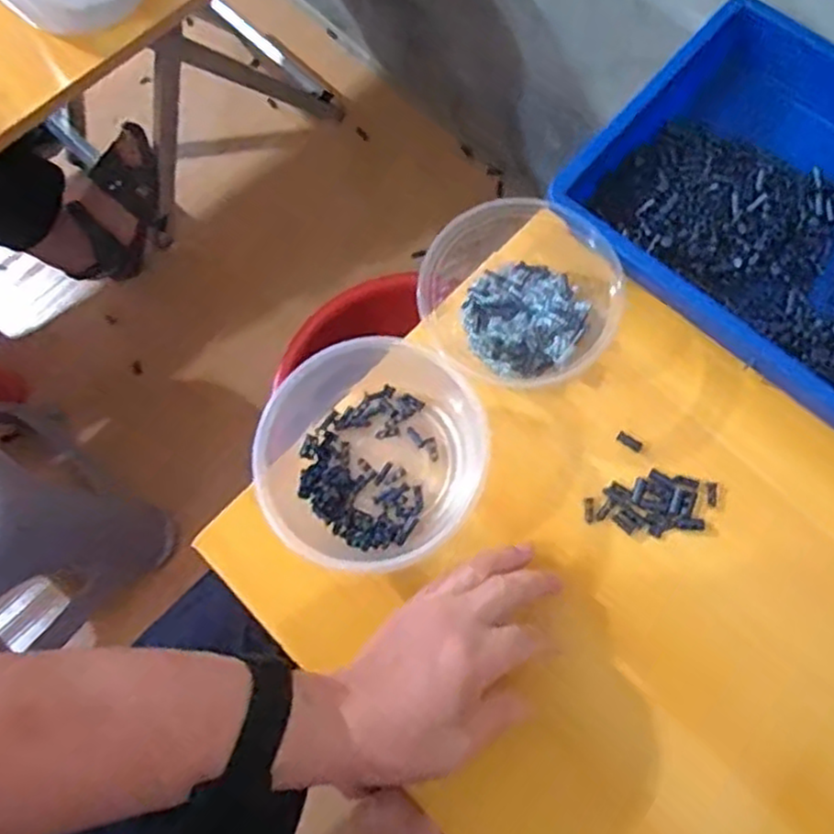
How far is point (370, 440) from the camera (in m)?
0.450
